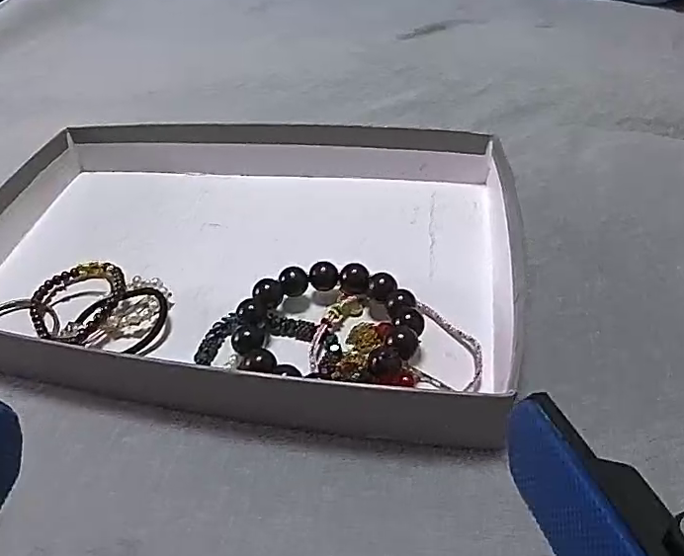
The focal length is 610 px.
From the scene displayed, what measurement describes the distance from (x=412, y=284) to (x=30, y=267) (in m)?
0.221

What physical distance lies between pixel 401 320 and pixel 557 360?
3.03 inches

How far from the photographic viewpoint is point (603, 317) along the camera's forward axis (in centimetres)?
28.5

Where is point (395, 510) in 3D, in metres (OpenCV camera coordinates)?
(0.022, 0.086, 0.215)

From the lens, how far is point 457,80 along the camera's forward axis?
1.655 feet

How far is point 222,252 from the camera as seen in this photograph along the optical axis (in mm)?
332

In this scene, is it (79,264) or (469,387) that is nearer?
(469,387)

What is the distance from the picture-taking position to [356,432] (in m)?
0.235

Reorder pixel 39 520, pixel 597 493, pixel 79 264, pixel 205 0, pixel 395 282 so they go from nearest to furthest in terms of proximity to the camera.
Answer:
pixel 597 493, pixel 39 520, pixel 395 282, pixel 79 264, pixel 205 0

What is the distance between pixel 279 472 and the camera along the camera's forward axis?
0.229 m

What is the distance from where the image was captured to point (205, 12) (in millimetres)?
713

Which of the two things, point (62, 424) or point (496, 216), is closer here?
point (62, 424)

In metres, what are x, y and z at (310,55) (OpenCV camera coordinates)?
(-0.027, -0.215, 0.561)

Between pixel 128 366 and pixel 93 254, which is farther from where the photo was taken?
pixel 93 254

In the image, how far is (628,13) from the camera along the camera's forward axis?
679 millimetres

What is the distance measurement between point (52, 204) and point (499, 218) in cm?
28.5

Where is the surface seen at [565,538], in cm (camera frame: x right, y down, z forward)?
(3.8, 4.3, 9.0)

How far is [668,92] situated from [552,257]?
0.298m

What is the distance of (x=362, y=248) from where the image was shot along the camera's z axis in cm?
32.9

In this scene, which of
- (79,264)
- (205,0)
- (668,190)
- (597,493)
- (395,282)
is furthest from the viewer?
(205,0)

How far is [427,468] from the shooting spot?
0.749 ft

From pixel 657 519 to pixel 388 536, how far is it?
0.146 m

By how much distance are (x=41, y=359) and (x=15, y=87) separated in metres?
0.457
